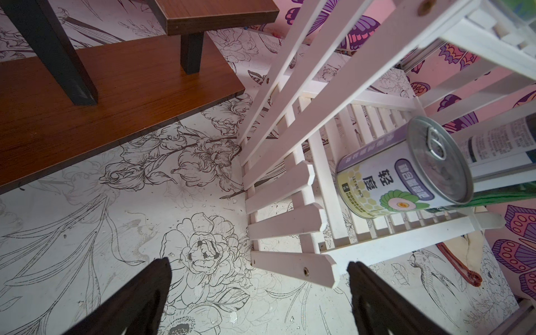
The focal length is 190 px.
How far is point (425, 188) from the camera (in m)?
0.143
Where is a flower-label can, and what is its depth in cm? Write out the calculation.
Location: (408, 172)
Endpoints: (396, 129), (409, 211)
Size in the image = √((409 − 396)² + (211 − 129)²) = 83 px
Physical size ≈ 6.8 cm
Depth = focal length × physical size / size in the image = 190 × 6.8 / 83 = 15.6 cm
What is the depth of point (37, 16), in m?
0.159
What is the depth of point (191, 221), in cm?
26.7
